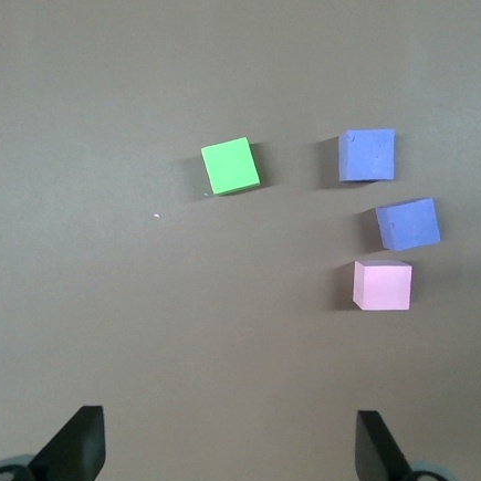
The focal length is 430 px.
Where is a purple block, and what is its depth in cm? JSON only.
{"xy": [366, 149], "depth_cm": 53.8}
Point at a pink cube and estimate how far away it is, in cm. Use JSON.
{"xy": [383, 281], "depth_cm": 56.1}
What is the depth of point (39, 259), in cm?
61.8
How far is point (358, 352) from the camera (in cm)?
63.8
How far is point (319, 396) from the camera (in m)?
0.647
